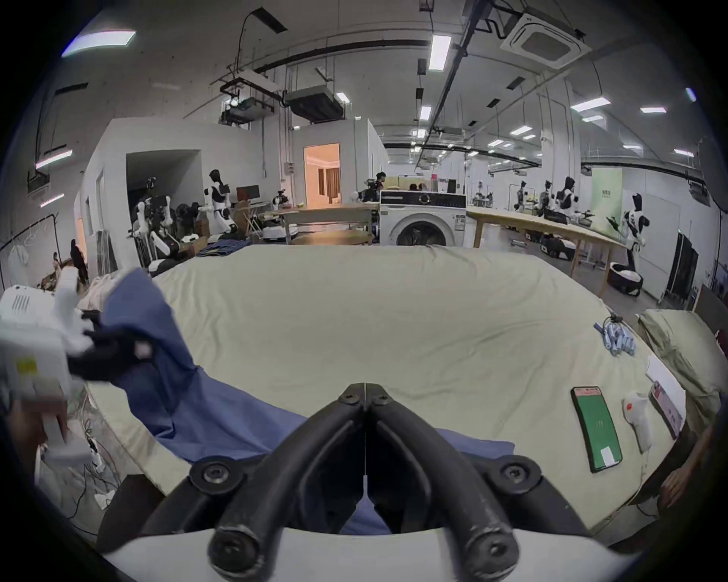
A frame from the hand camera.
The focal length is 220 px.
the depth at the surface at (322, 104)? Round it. 395 centimetres
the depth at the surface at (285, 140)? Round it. 509 centimetres
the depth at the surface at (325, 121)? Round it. 506 centimetres
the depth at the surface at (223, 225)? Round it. 323 centimetres
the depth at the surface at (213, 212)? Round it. 310 centimetres
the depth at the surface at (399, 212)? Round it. 136 centimetres
